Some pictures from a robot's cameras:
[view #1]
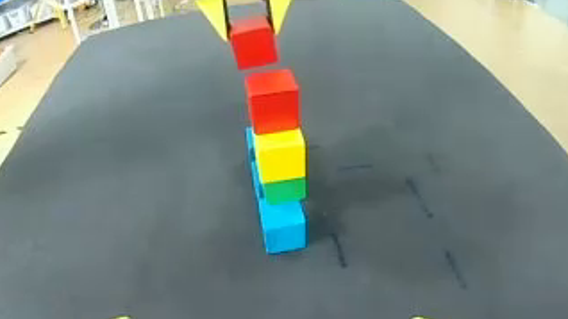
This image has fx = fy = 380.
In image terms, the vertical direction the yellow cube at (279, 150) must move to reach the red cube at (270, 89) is up.
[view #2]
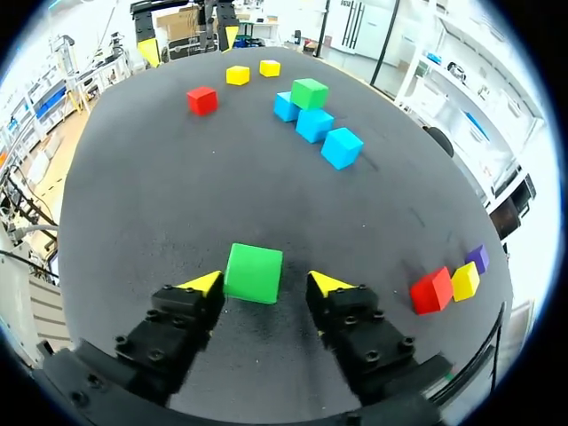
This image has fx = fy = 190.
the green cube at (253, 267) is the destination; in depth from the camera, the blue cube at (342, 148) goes closer
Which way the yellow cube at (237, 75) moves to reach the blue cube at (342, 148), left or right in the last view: right.
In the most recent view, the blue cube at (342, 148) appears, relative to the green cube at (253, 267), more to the right.
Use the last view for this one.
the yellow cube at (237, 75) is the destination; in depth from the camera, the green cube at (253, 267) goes farther
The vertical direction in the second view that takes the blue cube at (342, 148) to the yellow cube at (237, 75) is up.
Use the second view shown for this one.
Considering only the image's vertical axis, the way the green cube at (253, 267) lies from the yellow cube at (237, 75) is down.
